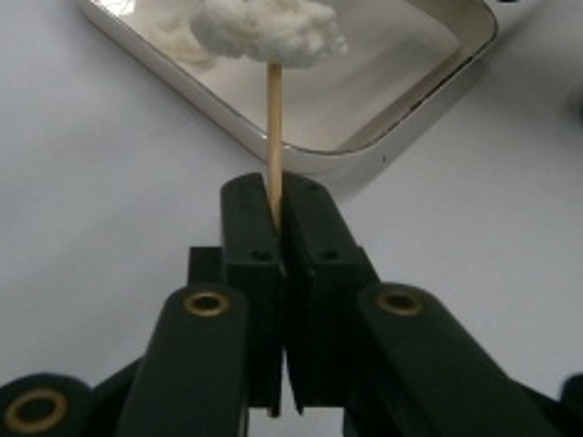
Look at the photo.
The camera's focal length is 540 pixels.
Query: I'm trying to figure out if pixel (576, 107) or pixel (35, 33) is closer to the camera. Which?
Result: pixel (35, 33)
